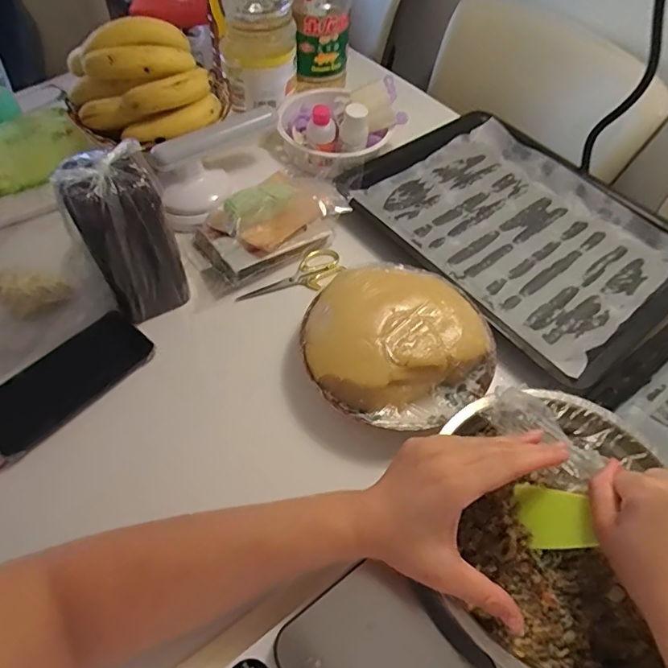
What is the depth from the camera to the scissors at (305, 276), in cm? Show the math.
Edge pixels: (240, 301), (324, 248)
Physical span parallel to the image plane ≈ 11.7 cm
Span in the image = √((324 - 240)² + (301 - 248)²) = 99 px
Focal length ≈ 480 px
Distance = focal length × physical span / span in the image = 480 × 11.7 / 99 = 56.7 cm
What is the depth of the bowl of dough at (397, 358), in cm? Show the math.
Edge pixels: (301, 348), (495, 348)
Physical span parallel to the image plane ≈ 19.7 cm
Span in the image = 495 - 301 = 194 px
Distance = focal length × physical span / span in the image = 480 × 19.7 / 194 = 48.7 cm
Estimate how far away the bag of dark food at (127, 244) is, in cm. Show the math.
Edge pixels: (89, 150), (161, 314)
Physical span parallel to the image plane ≈ 17.5 cm
Span in the image = √((161 - 89)² + (314 - 150)²) = 179 px
Distance = focal length × physical span / span in the image = 480 × 17.5 / 179 = 46.9 cm
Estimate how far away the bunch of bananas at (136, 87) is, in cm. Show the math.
Edge pixels: (68, 98), (220, 99)
Physical span parallel to the image plane ≈ 18.8 cm
Span in the image = √((220 - 68)² + (99 - 98)²) = 152 px
Distance = focal length × physical span / span in the image = 480 × 18.8 / 152 = 59.4 cm
